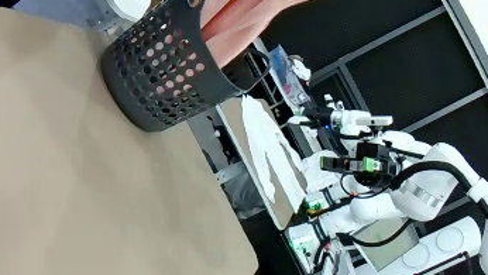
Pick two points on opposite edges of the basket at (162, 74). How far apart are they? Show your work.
Actual size ≈ 19.5 cm
Edges: (142, 17), (208, 107)
Size in the image = √((208 - 142)² + (107 - 17)²) = 112 px
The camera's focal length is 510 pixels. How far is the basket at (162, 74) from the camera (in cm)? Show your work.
Distance from the camera = focal length × actual size / size in the image = 510 × 19.5 / 112 = 88.8 cm
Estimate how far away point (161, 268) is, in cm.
76.1
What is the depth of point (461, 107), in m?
4.31
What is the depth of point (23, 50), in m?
0.68
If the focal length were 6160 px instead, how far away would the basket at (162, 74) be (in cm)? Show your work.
Distance from the camera = focal length × actual size / size in the image = 6160 × 19.5 / 112 = 1072.5 cm
